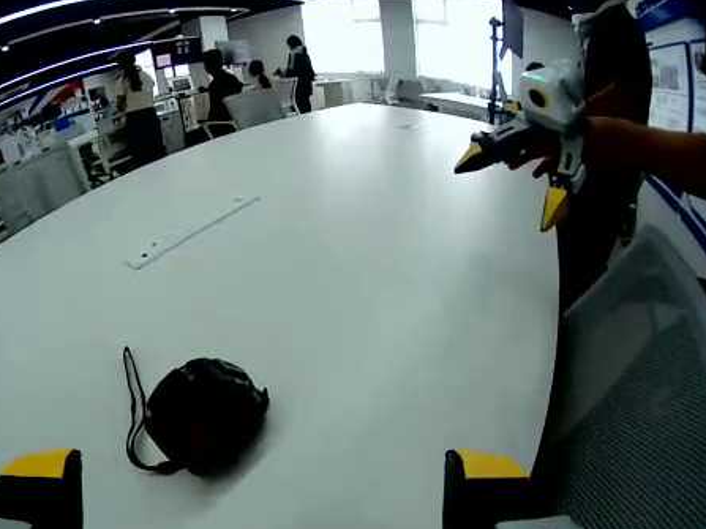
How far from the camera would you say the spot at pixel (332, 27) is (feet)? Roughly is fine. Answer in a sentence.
It's about 18 ft away.
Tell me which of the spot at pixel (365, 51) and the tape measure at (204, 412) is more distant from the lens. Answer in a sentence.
The spot at pixel (365, 51) sits farther back.
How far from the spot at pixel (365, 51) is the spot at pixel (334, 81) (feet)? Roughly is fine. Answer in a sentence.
The distance is about 3 ft.
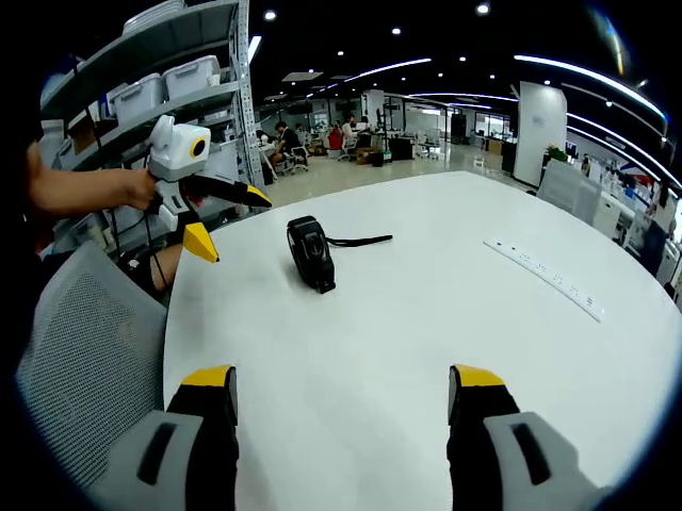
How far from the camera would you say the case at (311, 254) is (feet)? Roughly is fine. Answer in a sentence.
It's about 1 ft away.
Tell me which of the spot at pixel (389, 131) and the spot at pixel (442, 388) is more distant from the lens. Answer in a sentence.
The spot at pixel (389, 131) sits farther back.
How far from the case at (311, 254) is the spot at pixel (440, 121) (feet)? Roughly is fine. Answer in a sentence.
The distance is about 22 ft.
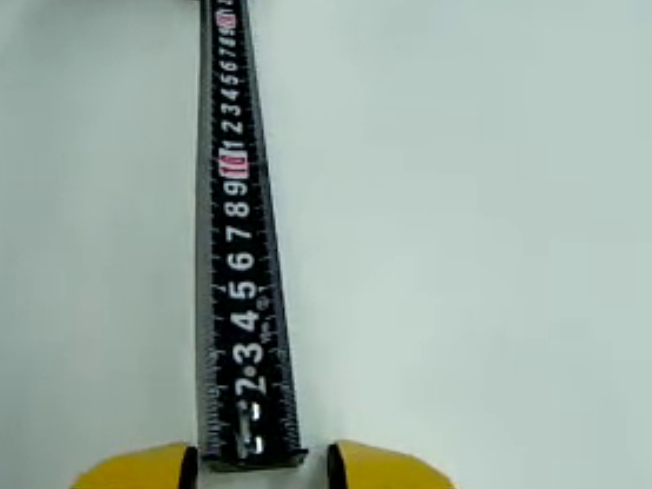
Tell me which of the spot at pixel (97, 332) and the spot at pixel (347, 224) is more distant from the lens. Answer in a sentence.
The spot at pixel (347, 224) sits farther back.
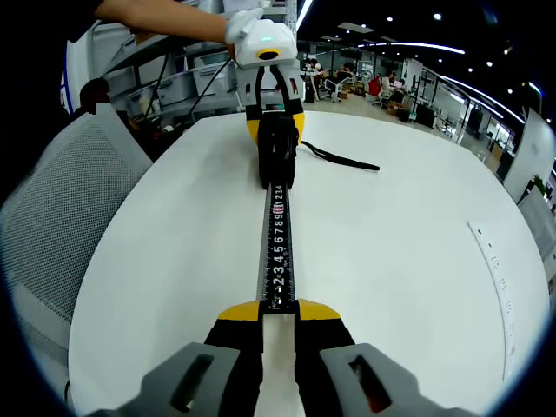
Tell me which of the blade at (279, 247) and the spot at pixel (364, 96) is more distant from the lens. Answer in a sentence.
The spot at pixel (364, 96) sits farther back.
